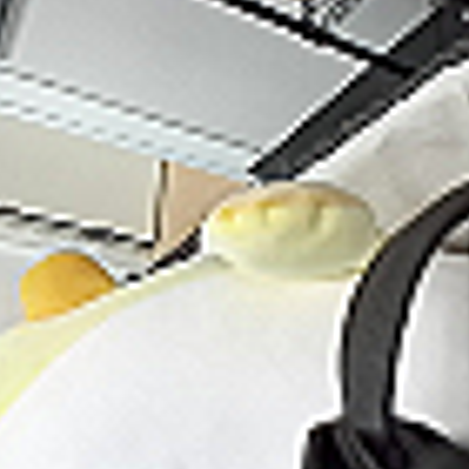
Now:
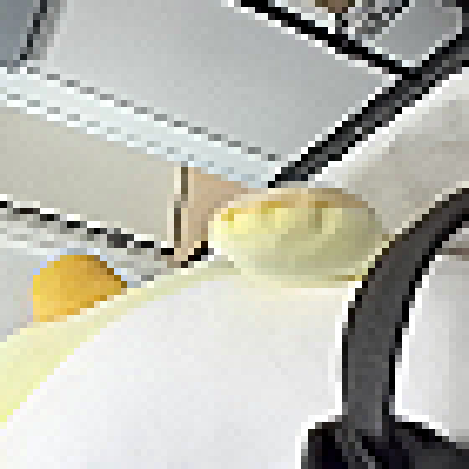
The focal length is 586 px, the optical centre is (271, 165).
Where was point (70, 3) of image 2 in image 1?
[32, 1]
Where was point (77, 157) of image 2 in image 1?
[53, 154]
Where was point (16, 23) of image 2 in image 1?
out of view
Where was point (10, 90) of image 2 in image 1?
out of view
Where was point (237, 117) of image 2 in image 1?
[212, 108]
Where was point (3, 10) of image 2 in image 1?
out of view
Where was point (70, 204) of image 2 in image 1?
[48, 202]
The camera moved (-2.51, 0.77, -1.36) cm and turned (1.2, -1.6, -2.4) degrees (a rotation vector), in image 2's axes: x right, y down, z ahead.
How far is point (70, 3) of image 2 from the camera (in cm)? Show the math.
In image 1: (32, 1)
Lens distortion: small
Without the rotation = (32, 1) rotated by (-1.2, 1.6, 2.4) degrees = (59, 6)
Parallax in x = 59 - 70 = -11 px
Pixels from centre = 59 - 271 = -212 px
Depth = (focal length * move right - pixels from centre * move ahead) / parallax = (586 * (-2.51) - (-212) * (-1.36)) / (-11) = (-1470.86 - 288.32) / (-11) = -1759.18 / (-11) = 159.9 cm
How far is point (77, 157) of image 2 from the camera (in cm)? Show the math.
In image 1: (53, 154)
Lens distortion: small
Without the rotation = (53, 154) rotated by (-1.2, 1.6, 2.4) degrees = (72, 158)
Parallax in x = 72 - 77 = -5 px, too small to triangulate
Depth ≈ 313.0 cm
